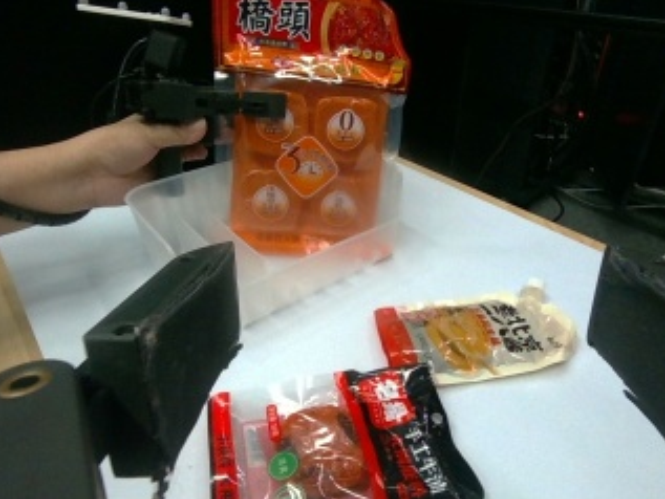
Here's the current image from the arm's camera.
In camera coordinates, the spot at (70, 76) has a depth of 106.2 cm.
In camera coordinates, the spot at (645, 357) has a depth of 7.5 cm.
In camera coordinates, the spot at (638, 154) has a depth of 145.4 cm.
